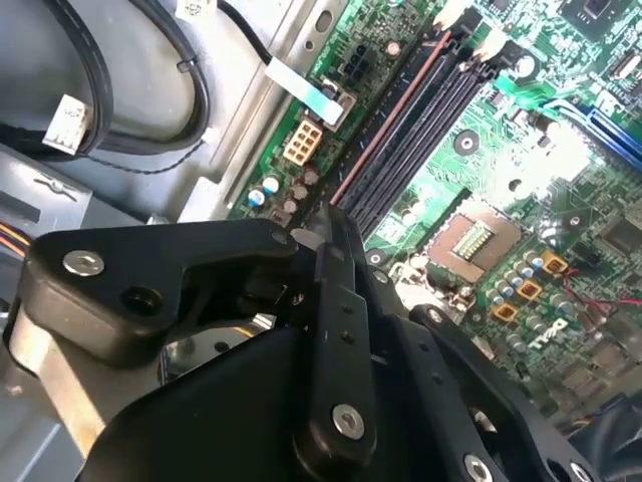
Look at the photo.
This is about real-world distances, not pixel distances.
Next, the distance between the spot at (16, 225) and the spot at (486, 376). Round it. Tell me briefly. Answer: Just about 19 centimeters.
Next, the distance between the spot at (473, 229) and the spot at (421, 187). Round it. Tell me briefly. Answer: Just about 4 centimeters.
Next, the distance between the spot at (406, 344) and the spot at (363, 38). Round it. Tell me briefly. Answer: Just about 14 centimeters.
Would you say the spot at (473, 229) lies more than 30 centimeters from where the camera is? True or false? Answer: false
The spot at (486, 376) and the spot at (421, 187): which is further from the camera? Answer in a sentence. Answer: My answer is the spot at (421, 187).
